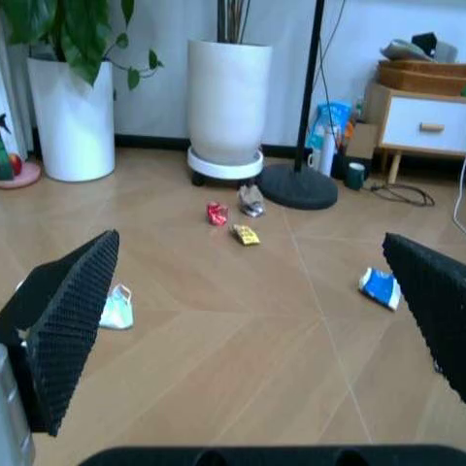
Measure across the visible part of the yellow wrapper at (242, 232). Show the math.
Actual size ≈ 10.8 cm
Edge pixels: (234, 224), (254, 244)
Apparent size = √((254 − 234)² + (244 − 224)²) = 28 px
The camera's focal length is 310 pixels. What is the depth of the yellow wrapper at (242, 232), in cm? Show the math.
Distance = focal length × actual size ÷ apparent size = 310 × 10.8 ÷ 28 = 119.6 cm
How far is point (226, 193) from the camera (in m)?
1.530
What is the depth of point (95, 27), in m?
1.240
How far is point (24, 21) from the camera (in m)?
1.128
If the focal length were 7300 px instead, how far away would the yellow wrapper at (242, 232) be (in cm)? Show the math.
Distance = focal length × actual size ÷ apparent size = 7300 × 10.8 ÷ 28 = 2815.7 cm
